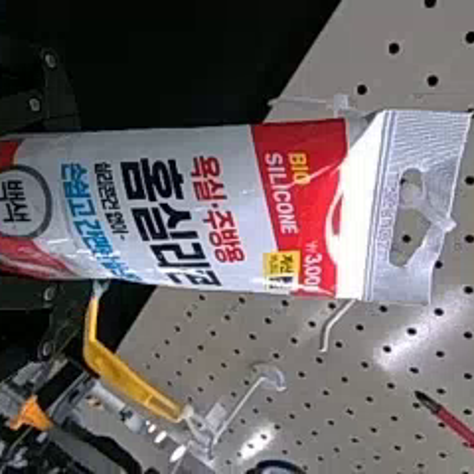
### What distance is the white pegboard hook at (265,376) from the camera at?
Approximately 406 millimetres

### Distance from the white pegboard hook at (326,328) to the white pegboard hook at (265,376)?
Approximately 94 millimetres

